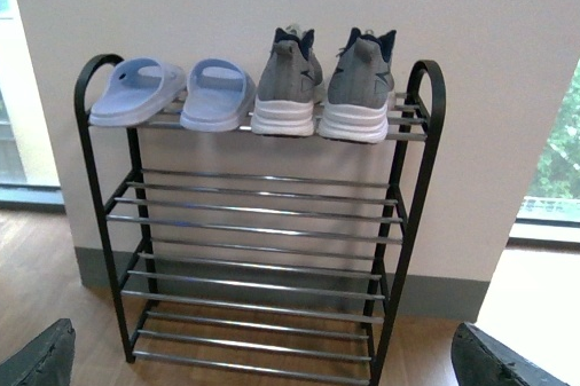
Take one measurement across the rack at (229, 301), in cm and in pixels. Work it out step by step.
Physical span ≈ 51.8 cm
Edge pixels: (97, 221), (418, 228)
Apparent span = √((418 − 97)² + (228 − 221)²) = 321 px
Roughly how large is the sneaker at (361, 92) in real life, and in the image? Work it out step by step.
Physical span ≈ 13.1 cm
Edge pixels: (350, 140), (376, 36)
Apparent span = √((376 − 350)² + (140 − 36)²) = 107 px
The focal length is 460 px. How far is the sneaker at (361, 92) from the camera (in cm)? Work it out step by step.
Distance = focal length × physical span / apparent span = 460 × 13.1 / 107 = 56.3 cm
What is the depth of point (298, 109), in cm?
56.1
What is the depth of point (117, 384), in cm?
89.5
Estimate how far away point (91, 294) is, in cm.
112.7
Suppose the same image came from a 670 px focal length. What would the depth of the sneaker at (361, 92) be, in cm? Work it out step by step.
Distance = focal length × physical span / apparent span = 670 × 13.1 / 107 = 82.0 cm
